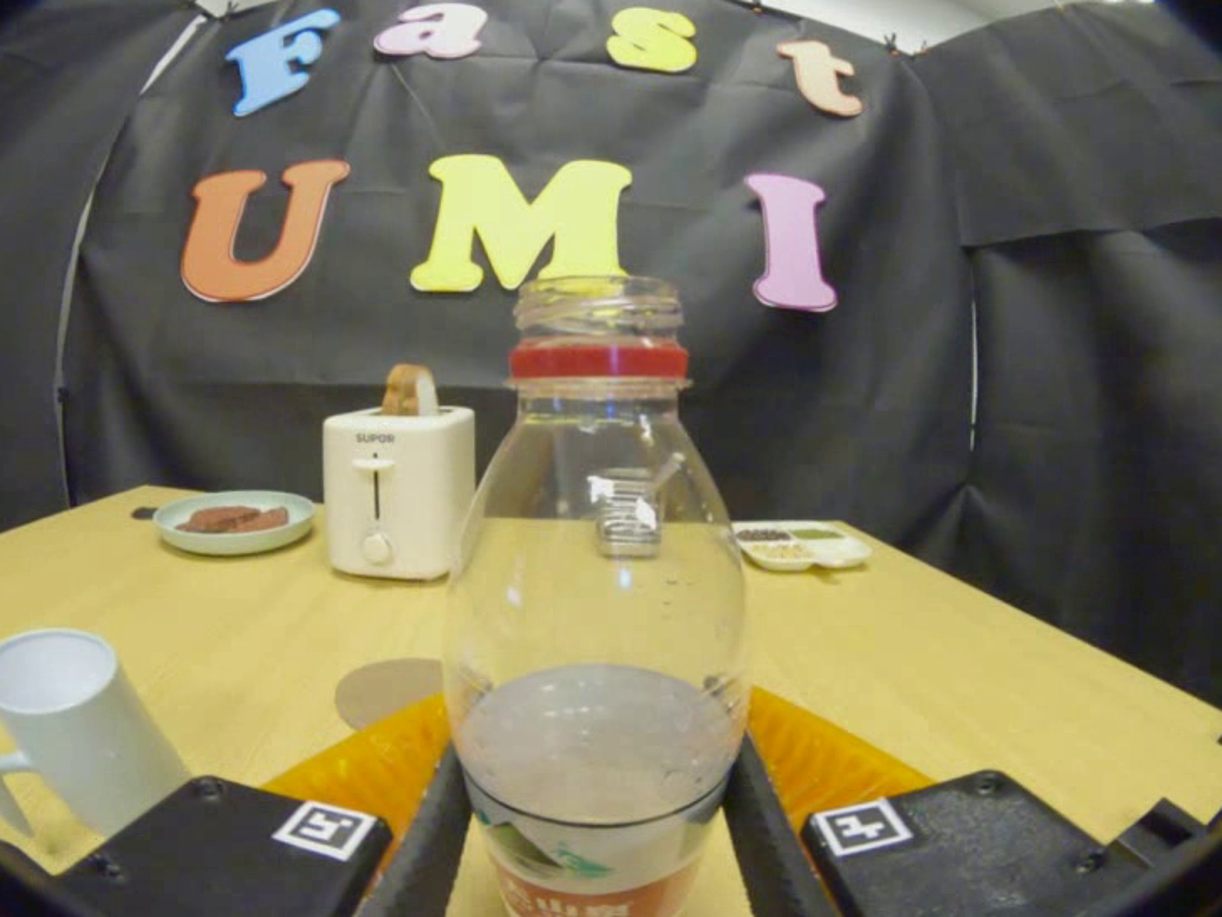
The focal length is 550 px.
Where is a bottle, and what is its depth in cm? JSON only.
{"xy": [599, 679], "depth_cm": 8.5}
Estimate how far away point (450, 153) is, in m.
0.77
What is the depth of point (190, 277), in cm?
73.1
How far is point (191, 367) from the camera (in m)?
0.75
